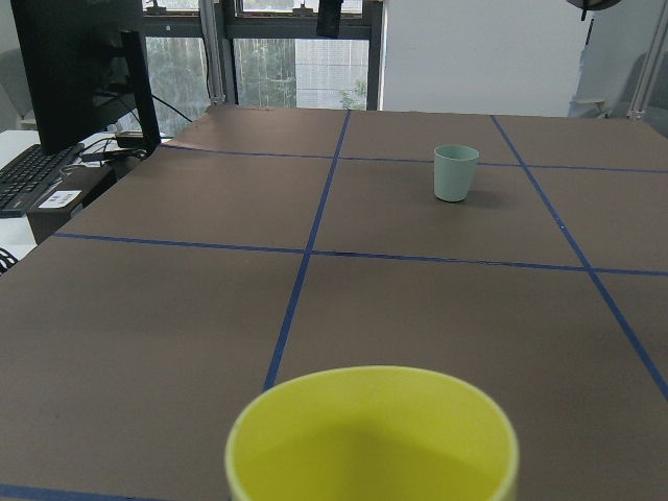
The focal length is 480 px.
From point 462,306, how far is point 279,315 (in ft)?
0.747

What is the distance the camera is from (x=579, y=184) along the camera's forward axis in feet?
3.104

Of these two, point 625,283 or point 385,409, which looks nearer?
point 385,409

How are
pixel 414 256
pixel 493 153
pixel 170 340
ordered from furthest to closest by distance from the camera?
pixel 493 153, pixel 414 256, pixel 170 340

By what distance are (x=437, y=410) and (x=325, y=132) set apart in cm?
109.0

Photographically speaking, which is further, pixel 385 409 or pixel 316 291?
pixel 316 291

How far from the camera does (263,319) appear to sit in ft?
1.890

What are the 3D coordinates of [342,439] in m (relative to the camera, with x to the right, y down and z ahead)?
(0.003, 0.070, 0.181)

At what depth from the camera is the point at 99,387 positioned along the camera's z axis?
481 millimetres

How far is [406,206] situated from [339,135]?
0.411m

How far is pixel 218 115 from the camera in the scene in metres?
1.312

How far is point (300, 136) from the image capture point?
1.174 metres

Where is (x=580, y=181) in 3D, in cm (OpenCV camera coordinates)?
(48.7, -14.1, 95.6)

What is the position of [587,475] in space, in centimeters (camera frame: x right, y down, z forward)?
(21.3, 18.8, 40.6)

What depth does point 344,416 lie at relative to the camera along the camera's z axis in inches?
7.10

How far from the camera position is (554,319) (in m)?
0.585

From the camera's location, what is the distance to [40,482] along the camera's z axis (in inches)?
15.47

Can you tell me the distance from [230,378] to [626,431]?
0.382m

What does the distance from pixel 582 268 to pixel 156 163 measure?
0.816m

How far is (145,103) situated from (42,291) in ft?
2.191

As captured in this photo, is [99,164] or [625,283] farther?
[99,164]

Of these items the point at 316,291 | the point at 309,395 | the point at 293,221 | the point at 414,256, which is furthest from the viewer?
the point at 293,221

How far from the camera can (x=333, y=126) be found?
1244 mm
